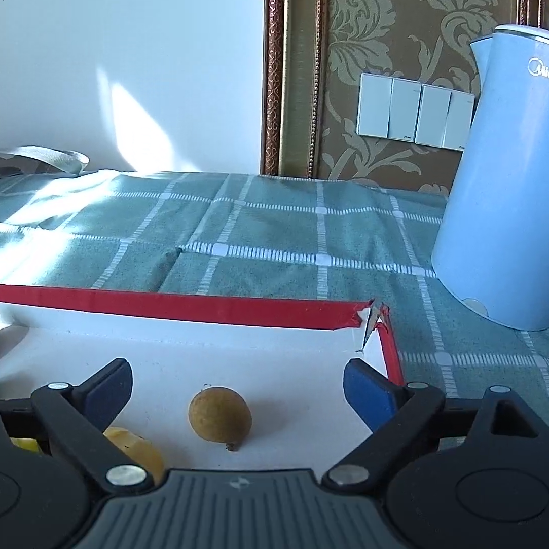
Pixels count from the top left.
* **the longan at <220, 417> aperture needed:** 3.2 cm
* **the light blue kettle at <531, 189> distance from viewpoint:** 21.3 cm
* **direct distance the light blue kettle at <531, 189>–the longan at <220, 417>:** 26.2 cm
